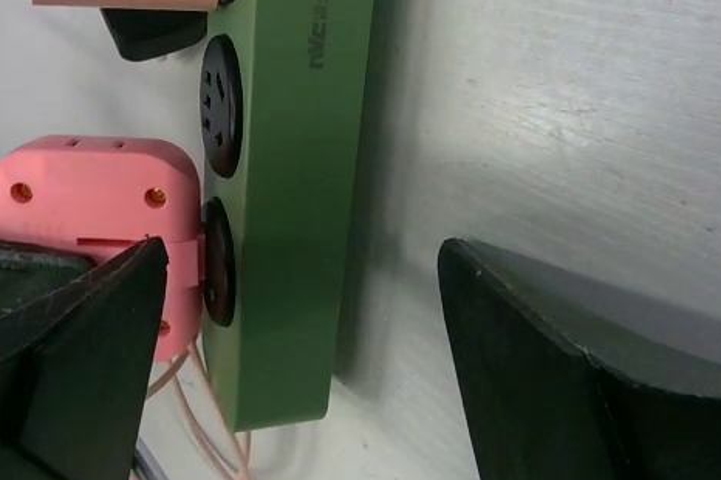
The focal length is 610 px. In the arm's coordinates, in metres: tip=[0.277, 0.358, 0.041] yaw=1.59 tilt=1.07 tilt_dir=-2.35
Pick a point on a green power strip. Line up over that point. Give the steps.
Green power strip: at (297, 25)
Where the gripper would land: (326, 248)
Gap right in the image ≈ 0.002 m
Gap up in the image ≈ 0.055 m
Image right, in the arm's axes = (cos(yaw), sin(yaw)) = (cos(1.59), sin(1.59)) = (-0.019, 1.000)
Image up, in the arm's axes = (-sin(yaw), cos(yaw)) = (-1.000, -0.019)
Move = gap right * image right + gap up * image up = 0.002 * (-0.019, 1.000) + 0.055 * (-1.000, -0.019) = (-0.055, 0.001) m
Target = tip + move = (0.277, 0.358) + (-0.055, 0.001) = (0.222, 0.359) m
Length of the move = sqrt((-0.055)^2 + 0.001^2) = 0.055 m
Lined up before the move (within 0.02 m)? 0.055 >= 0.02, so no
